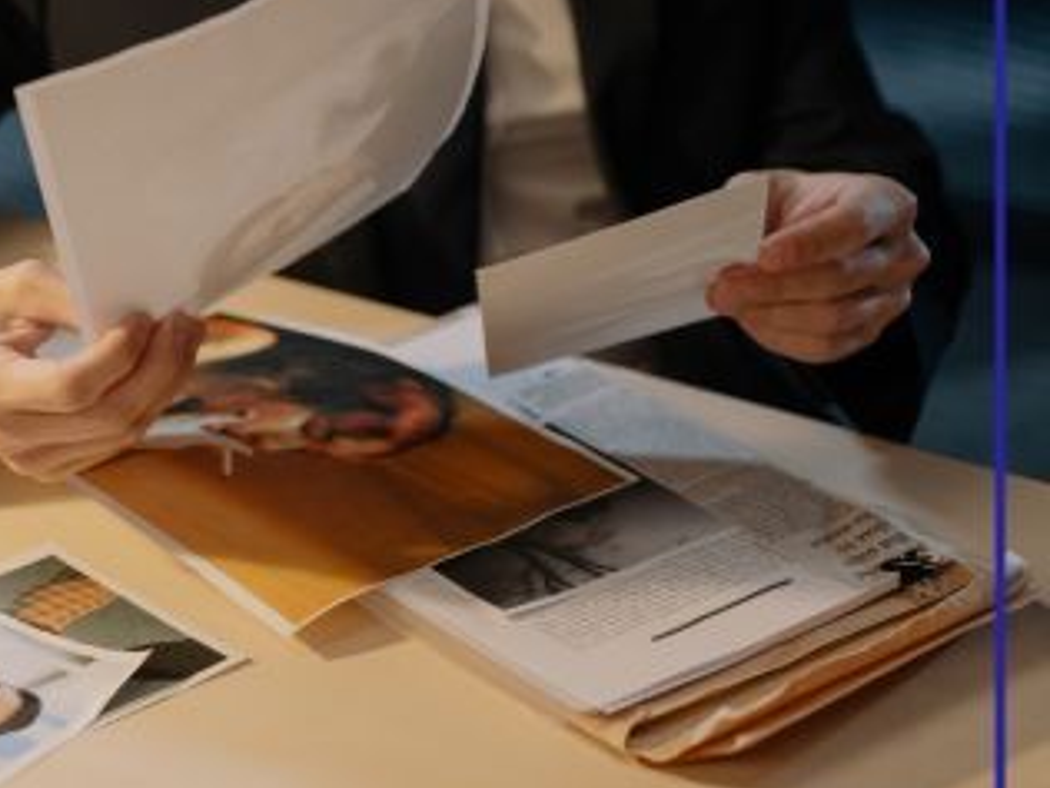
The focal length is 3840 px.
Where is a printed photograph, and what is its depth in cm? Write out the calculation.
Pixel: (330, 470)
Edge pixels: (84, 477), (623, 477)
Size in pixels = 623 − 84 = 539 px
Physical size ≈ 22.9 cm
Distance = focal length × physical size / size in pixels = 3840 × 22.9 / 539 = 163.1 cm
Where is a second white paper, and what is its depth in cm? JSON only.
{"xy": [264, 118], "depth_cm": 149.3}
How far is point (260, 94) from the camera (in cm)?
148.3
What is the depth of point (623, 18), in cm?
194.1
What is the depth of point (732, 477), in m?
1.64
